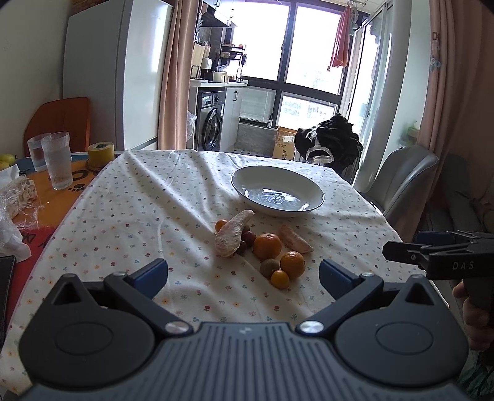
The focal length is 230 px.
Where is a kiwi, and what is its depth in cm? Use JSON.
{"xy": [269, 266], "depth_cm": 30.9}
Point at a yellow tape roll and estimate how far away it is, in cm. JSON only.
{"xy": [100, 152], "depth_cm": 52.5}
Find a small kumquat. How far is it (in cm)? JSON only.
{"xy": [279, 280], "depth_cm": 29.5}
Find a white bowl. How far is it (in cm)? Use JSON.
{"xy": [278, 192], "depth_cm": 53.0}
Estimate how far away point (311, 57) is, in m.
2.334
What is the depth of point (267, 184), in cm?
54.8
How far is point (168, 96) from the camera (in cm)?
122.0
